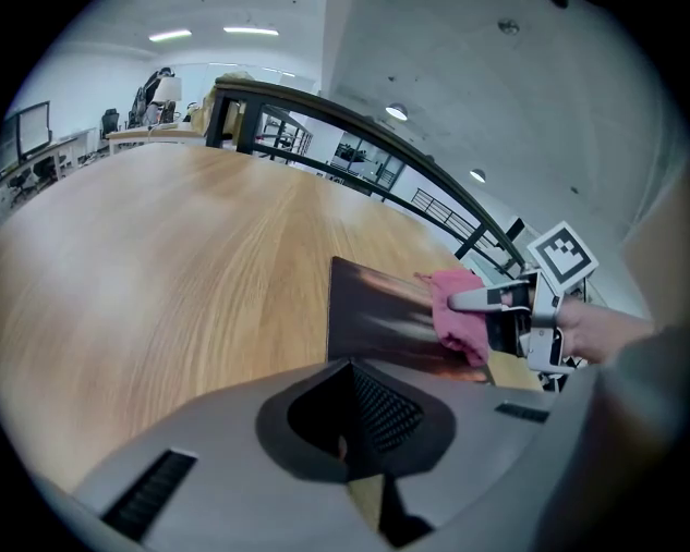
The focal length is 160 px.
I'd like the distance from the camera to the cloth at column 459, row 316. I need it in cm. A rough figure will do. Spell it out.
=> eighteen centimetres
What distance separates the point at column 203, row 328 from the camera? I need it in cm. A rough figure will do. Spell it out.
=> eight centimetres
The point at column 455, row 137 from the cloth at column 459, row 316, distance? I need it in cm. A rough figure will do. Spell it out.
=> six hundred forty-four centimetres
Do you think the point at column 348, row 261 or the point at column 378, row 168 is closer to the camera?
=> the point at column 348, row 261
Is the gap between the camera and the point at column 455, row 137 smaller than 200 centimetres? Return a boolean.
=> false
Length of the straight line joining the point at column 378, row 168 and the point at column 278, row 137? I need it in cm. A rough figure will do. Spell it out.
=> five hundred thirty centimetres
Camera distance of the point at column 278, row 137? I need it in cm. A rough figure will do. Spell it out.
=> one hundred thirty-three centimetres
